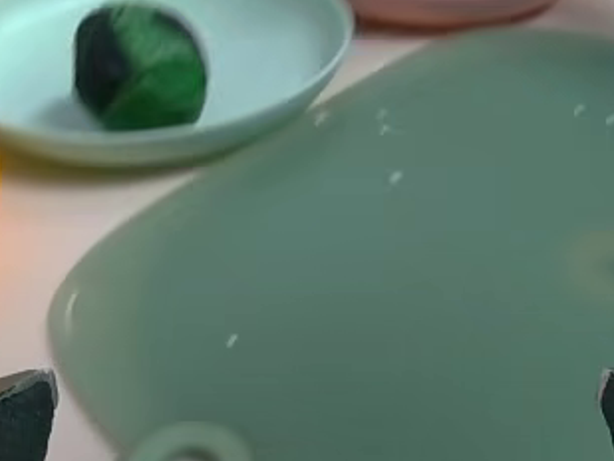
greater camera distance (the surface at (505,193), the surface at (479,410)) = The surface at (505,193).
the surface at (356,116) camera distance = 352mm.
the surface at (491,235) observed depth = 283mm.
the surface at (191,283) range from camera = 265mm.
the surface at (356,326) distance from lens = 247mm.
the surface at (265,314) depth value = 252mm.
